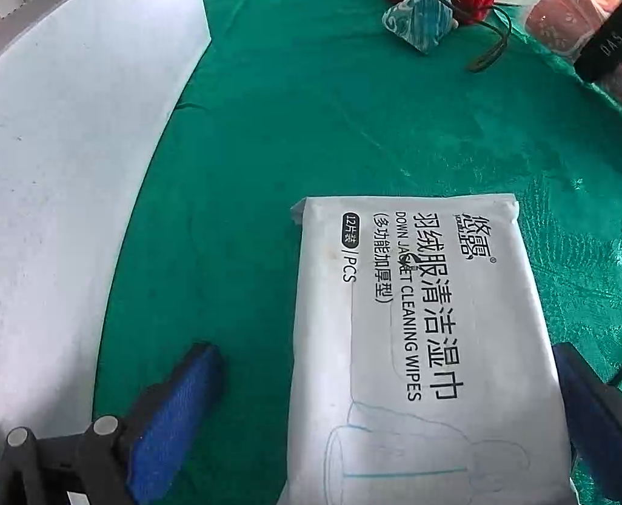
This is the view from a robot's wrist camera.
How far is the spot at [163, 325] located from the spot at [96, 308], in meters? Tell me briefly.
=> Best guess: 0.031 m.
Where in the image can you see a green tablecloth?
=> [285, 111]
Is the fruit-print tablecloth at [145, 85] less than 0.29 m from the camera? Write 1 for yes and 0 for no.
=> I don't see the fruit-print tablecloth anywhere in the frame.
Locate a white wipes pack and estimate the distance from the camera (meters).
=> [419, 366], 0.090 m
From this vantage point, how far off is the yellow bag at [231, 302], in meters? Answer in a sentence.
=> I can't find the yellow bag in this picture.
